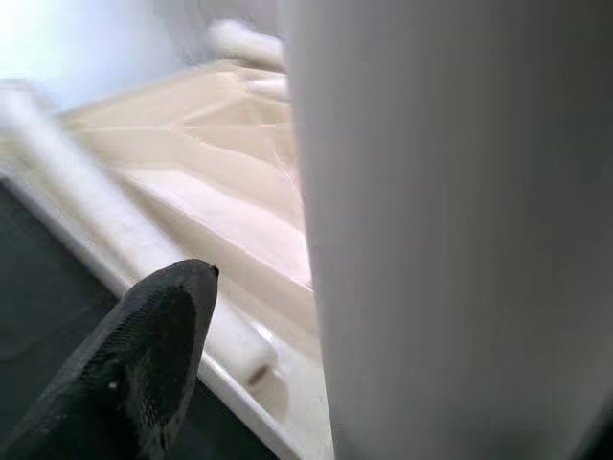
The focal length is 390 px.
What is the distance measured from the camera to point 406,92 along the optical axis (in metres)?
0.054

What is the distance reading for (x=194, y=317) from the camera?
7.9 centimetres

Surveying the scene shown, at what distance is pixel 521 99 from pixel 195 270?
0.071 m

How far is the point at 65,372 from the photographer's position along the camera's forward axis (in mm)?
60

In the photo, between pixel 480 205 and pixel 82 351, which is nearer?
pixel 480 205

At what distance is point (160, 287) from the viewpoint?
0.251ft

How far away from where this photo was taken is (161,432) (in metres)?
0.067

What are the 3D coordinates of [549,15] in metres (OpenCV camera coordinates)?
(0.020, -0.017, 0.031)

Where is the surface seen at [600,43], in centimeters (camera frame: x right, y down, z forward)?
(2.4, -1.5, 3.1)

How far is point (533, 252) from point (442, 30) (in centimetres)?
2.9

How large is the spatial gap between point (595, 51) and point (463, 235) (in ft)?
0.064

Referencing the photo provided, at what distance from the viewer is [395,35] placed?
5.2cm

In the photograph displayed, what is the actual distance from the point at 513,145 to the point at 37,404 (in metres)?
0.071

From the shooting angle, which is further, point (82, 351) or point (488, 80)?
point (82, 351)

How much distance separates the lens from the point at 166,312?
72mm

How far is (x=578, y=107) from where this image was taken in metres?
0.033

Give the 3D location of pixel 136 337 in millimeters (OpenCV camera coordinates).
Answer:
(-28, 18, 64)

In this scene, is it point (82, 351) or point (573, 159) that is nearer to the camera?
point (573, 159)

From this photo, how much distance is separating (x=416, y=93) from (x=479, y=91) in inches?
0.72

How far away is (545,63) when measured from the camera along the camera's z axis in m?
0.032
